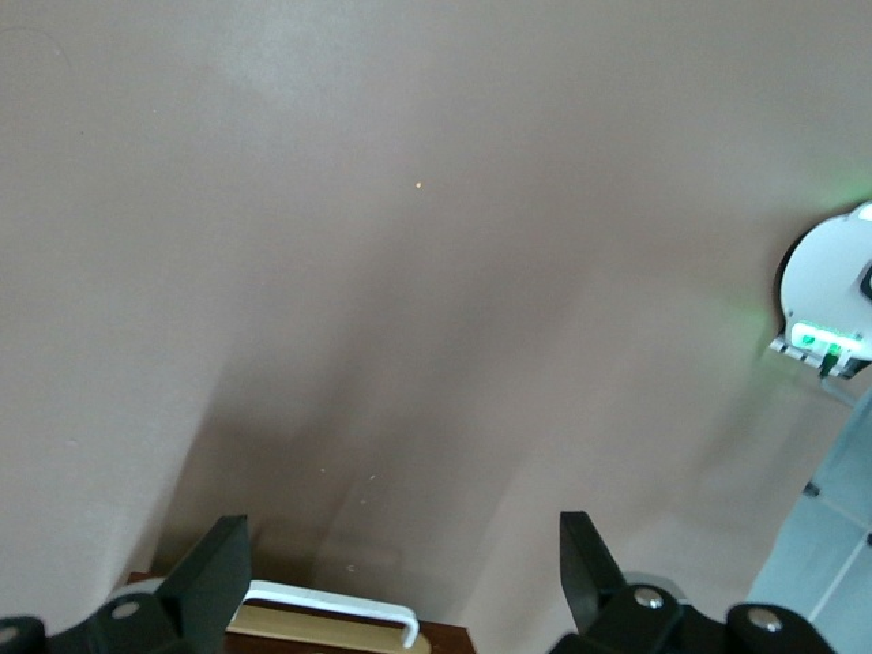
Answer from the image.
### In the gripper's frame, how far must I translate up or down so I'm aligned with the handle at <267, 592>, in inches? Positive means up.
-7.1

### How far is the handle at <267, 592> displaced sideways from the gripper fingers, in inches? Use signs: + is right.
-4.9

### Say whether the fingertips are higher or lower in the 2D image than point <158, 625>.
higher

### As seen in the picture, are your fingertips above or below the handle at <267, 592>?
above

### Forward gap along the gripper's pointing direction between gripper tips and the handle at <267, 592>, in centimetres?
23.9

